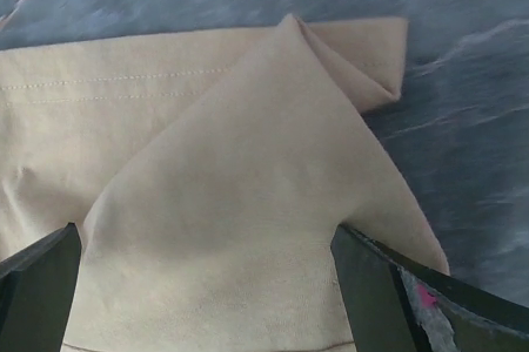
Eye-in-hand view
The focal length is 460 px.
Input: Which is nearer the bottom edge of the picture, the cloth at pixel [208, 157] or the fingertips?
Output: The fingertips.
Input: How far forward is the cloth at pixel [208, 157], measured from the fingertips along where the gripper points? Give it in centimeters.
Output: 2.3 cm.
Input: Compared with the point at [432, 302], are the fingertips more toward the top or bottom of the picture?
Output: Top.
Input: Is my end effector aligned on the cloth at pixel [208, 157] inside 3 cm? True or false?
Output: True.
